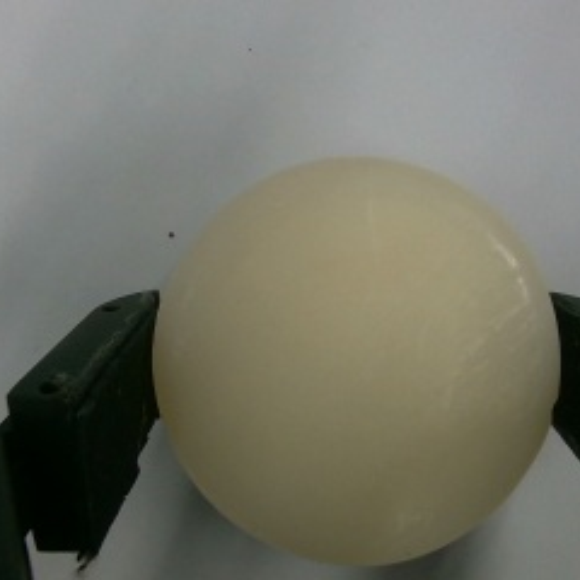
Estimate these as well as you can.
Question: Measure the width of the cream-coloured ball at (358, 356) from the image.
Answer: 5.9 centimetres.

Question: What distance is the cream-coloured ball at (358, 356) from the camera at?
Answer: 7.2 centimetres.

